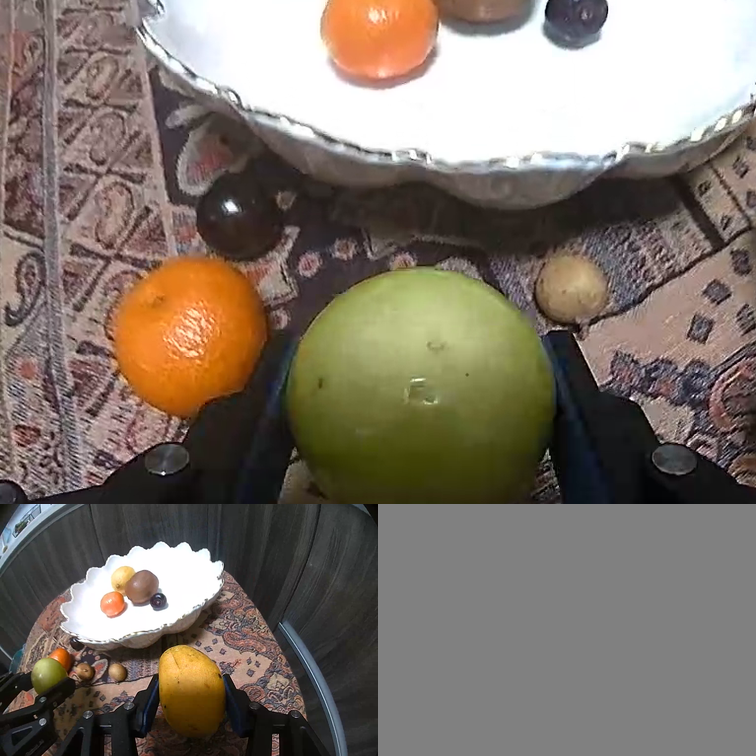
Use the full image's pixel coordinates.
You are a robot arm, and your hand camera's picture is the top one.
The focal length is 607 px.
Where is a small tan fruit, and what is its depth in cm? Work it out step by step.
Position in the image: (571, 288)
Endpoints: (533, 289), (609, 289)
Apparent size = 609 − 533 = 76 px
Real size ≈ 2.4 cm
Distance = focal length × real size ÷ apparent size = 607 × 2.4 ÷ 76 = 19.2 cm
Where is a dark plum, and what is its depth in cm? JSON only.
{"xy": [574, 13], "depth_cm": 24.3}
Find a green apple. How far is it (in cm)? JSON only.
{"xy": [420, 397], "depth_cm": 8.5}
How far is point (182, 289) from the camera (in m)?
0.158
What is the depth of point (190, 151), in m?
0.231
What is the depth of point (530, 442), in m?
0.090
